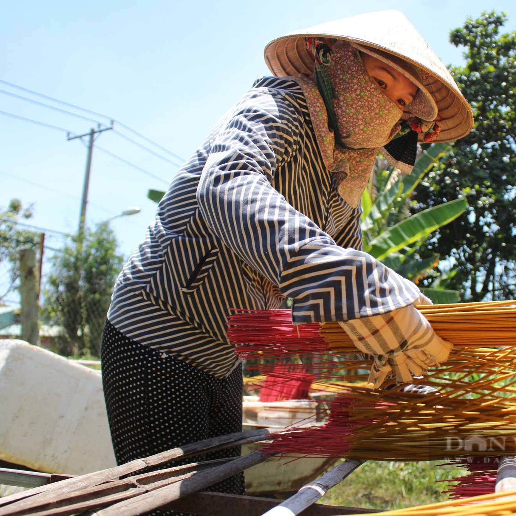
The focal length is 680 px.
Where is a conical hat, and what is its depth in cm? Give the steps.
Location: (386, 41)
Endpoints: (277, 38), (469, 106)
Span in the image = sqrt((469 - 277)**2 + (106 - 38)**2) = 204 px
Actual span ~ 35.4 cm
Distance from the camera = focal length * actual span / span in the image = 680 * 35.4 / 204 = 118.0 cm
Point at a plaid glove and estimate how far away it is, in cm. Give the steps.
Location: (397, 343)
Endpoints: (341, 327), (448, 352)
Span in the image = sqrt((448 - 341)**2 + (352 - 327)**2) = 110 px
Actual span ~ 14.0 cm
Distance from the camera = focal length * actual span / span in the image = 680 * 14.0 / 110 = 86.5 cm
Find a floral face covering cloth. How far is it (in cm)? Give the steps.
Location: (350, 120)
Endpoints: (342, 41), (358, 204)
Span in the image = sqrt((358 - 342)**2 + (204 - 41)**2) = 164 px
Actual span ~ 28.3 cm
Distance from the camera = focal length * actual span / span in the image = 680 * 28.3 / 164 = 117.3 cm
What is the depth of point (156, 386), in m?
1.091
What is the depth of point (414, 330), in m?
0.851
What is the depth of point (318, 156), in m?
1.170
